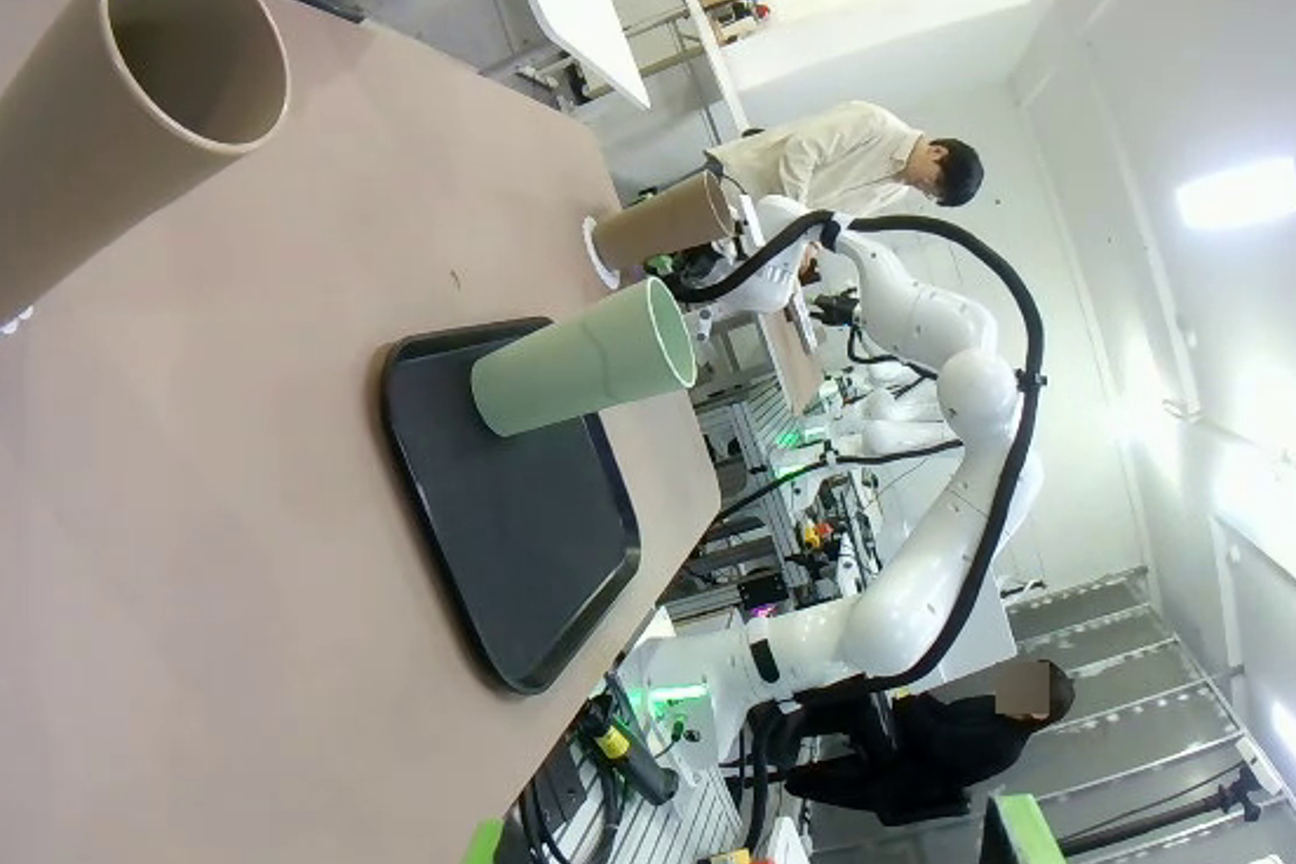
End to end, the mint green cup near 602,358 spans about 17 cm.
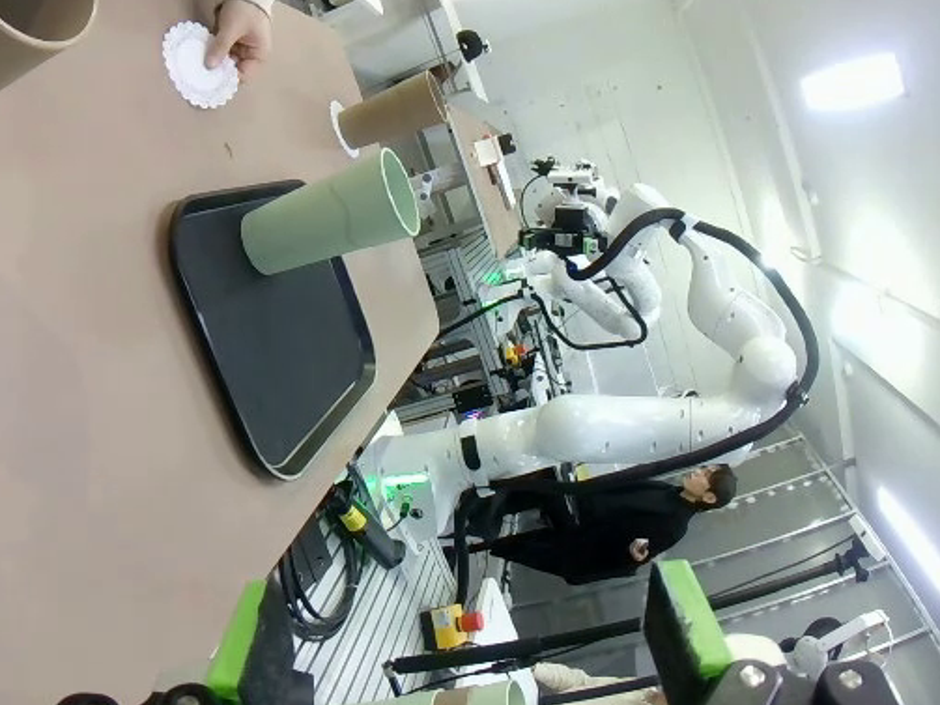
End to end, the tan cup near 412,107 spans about 17 cm.
